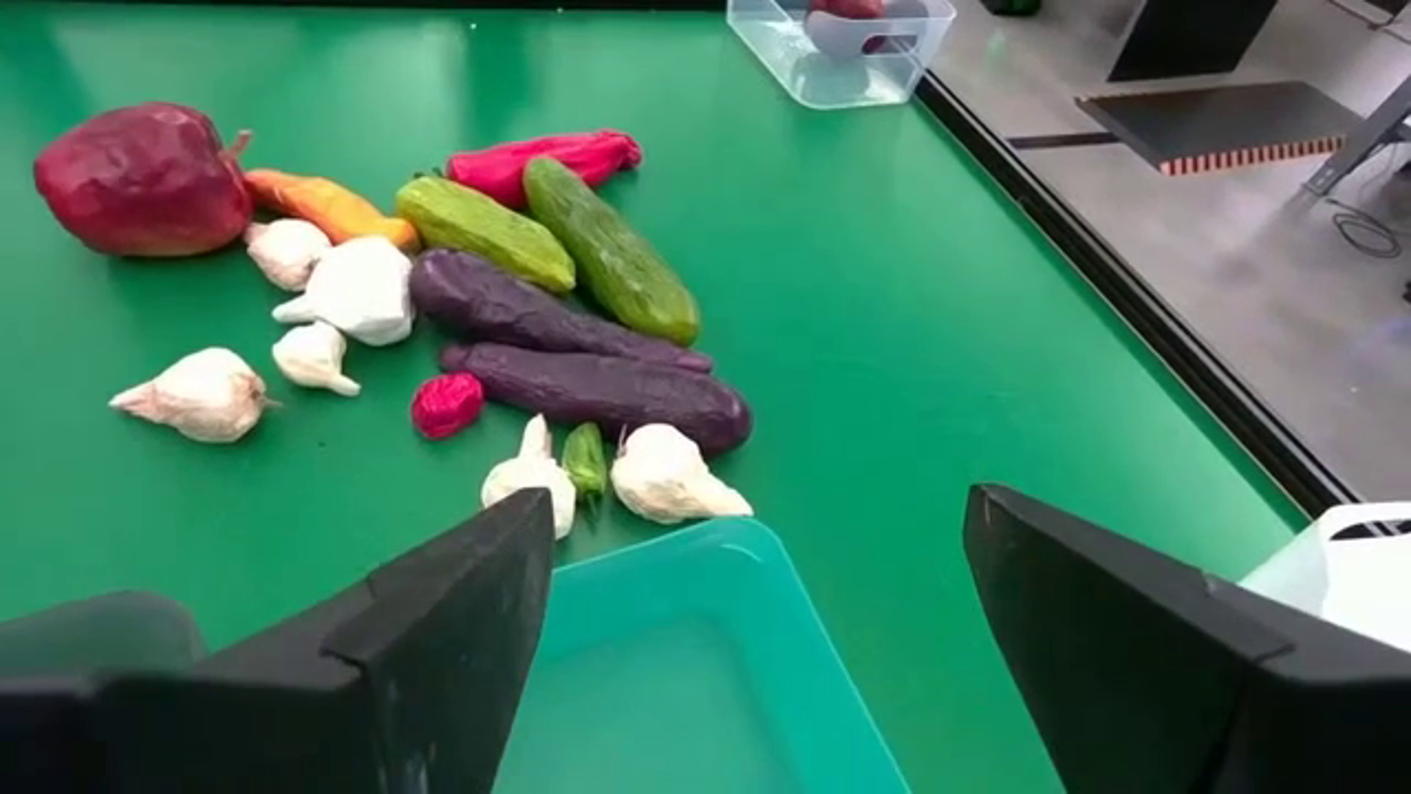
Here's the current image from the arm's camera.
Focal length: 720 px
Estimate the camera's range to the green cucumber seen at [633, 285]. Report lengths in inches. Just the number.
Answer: 15.7
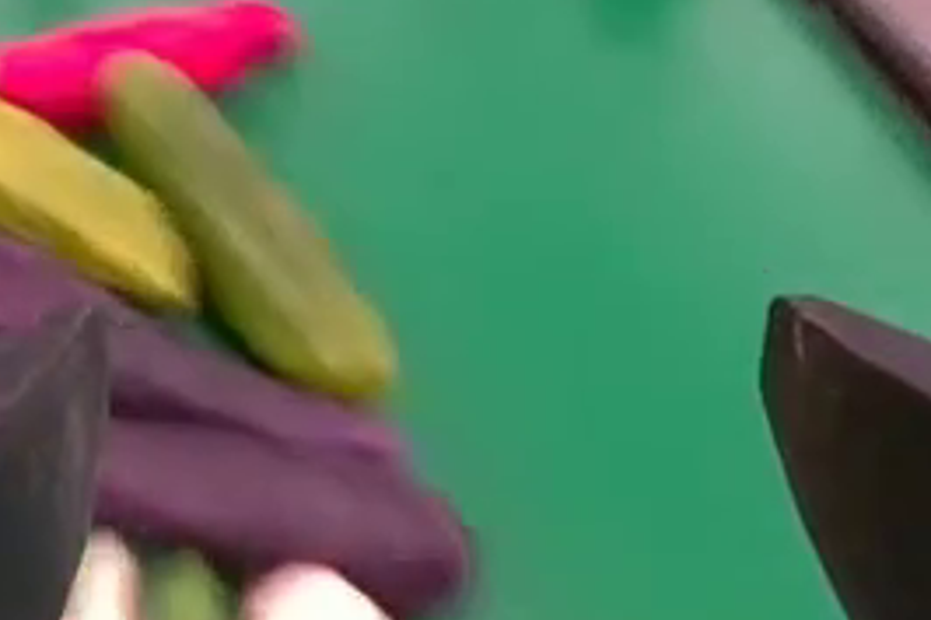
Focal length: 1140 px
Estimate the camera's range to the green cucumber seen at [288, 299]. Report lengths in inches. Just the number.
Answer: 14.9
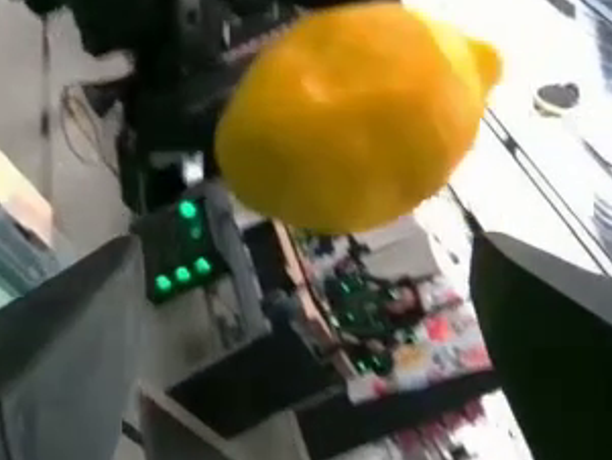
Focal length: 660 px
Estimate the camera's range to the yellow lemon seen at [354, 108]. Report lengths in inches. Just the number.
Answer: 5.5
